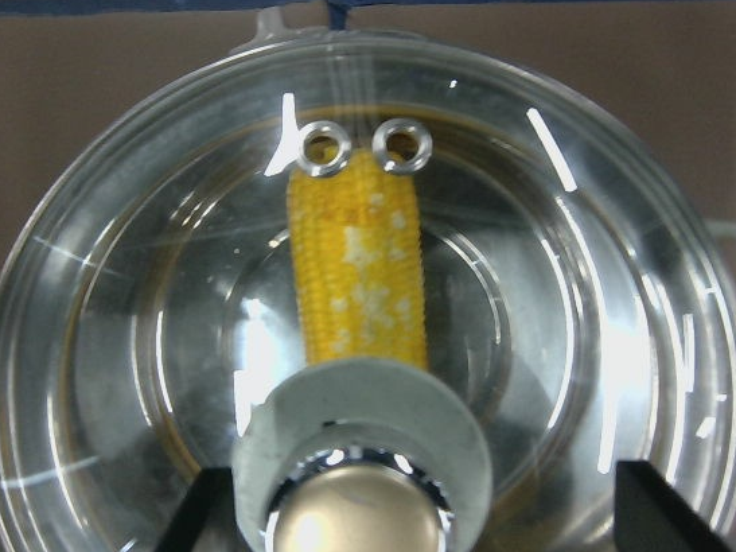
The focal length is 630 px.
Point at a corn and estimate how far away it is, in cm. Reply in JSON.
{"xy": [354, 217], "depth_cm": 23.0}
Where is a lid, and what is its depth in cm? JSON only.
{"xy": [581, 327], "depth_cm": 27.6}
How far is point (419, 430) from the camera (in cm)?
15.8
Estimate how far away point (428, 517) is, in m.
0.141
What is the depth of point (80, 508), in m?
0.218
